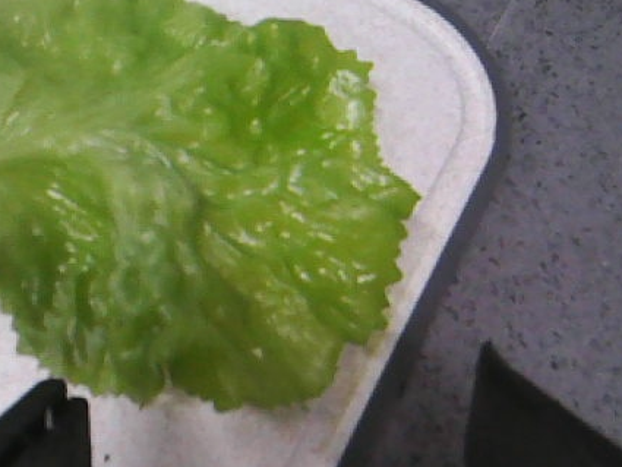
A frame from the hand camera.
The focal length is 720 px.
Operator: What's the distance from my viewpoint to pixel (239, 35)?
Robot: roughly 18.8 cm
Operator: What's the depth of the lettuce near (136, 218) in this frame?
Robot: roughly 15.0 cm
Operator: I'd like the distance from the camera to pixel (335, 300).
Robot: roughly 16.0 cm
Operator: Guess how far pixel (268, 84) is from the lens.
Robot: roughly 18.0 cm
